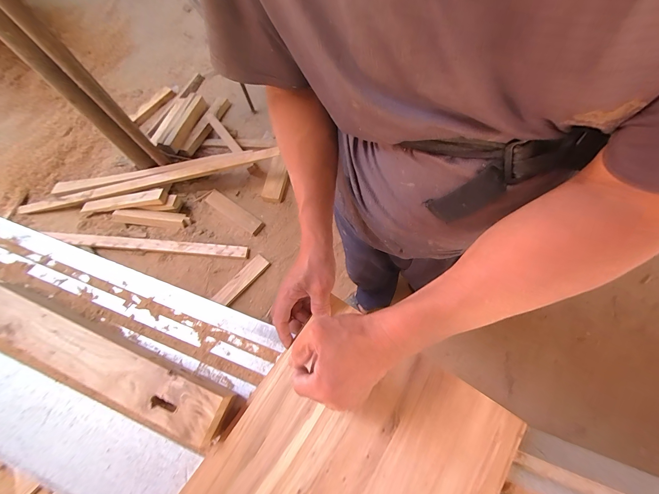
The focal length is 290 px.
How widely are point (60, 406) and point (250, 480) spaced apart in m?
0.313

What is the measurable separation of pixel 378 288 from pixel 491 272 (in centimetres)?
91.2

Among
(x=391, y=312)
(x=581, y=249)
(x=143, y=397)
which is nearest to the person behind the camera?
(x=581, y=249)

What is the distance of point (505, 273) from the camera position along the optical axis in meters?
0.241

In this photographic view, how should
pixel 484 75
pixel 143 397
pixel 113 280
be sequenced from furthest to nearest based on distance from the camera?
pixel 113 280, pixel 143 397, pixel 484 75

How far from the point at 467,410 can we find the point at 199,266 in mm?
1289

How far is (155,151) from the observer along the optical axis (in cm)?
131.8

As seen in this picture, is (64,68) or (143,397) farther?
(64,68)

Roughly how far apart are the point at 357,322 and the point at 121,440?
1.286 ft

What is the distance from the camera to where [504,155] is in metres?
0.255

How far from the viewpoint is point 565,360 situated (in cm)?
117.0

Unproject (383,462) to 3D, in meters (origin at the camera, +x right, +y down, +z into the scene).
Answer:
(0.066, 0.263, 0.358)

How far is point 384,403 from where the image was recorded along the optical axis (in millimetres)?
383

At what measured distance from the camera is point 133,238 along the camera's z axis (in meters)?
1.364

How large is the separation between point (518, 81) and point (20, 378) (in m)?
0.712

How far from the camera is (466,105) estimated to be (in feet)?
0.707

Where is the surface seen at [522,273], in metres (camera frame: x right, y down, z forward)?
(0.154, 0.021, 0.234)

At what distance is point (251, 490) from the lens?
354 mm

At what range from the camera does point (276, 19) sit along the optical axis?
9.55 inches

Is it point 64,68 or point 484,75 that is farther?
point 64,68

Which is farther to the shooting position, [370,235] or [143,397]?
[370,235]

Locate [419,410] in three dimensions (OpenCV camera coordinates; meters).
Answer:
(0.114, 0.209, 0.374)

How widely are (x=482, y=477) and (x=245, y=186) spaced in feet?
4.790
